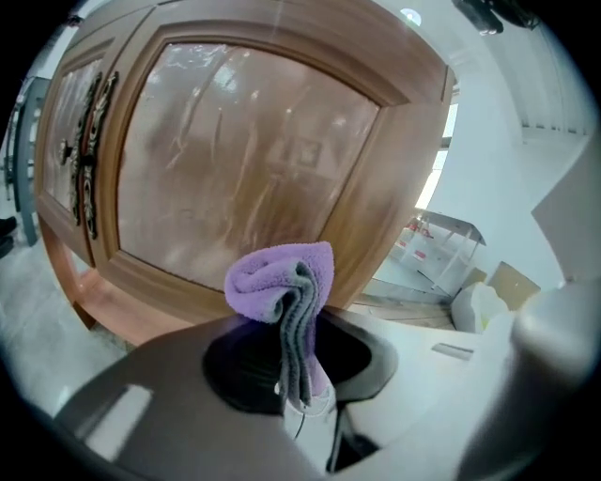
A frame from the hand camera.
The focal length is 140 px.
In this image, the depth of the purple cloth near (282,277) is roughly 79 millimeters.
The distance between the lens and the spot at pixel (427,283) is 1199 millimeters.
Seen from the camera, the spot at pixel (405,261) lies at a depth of 1552 millimeters.
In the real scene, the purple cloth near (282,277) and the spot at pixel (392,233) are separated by 95 millimeters, point to point.
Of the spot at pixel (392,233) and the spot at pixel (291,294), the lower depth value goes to the spot at pixel (291,294).
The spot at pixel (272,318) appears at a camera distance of 76 millimeters.
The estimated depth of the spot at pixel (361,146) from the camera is 81 millimeters.
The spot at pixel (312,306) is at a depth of 84 millimeters.
